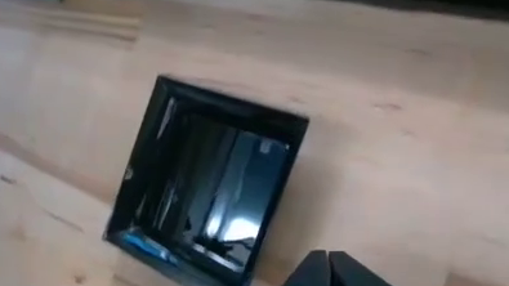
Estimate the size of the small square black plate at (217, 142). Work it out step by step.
Actual span ≈ 6.2 cm
Edges: (169, 276), (234, 98)
Span in the image = sqrt((234 - 169)^2 + (276 - 98)^2) = 189 px
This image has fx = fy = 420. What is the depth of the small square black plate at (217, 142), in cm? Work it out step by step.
Distance = focal length * actual span / span in the image = 420 * 6.2 / 189 = 13.8 cm
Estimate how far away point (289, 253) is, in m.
0.13
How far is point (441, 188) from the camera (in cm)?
11.6
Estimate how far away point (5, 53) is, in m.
0.22
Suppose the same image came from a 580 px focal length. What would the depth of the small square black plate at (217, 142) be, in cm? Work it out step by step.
Distance = focal length * actual span / span in the image = 580 * 6.2 / 189 = 19.0 cm
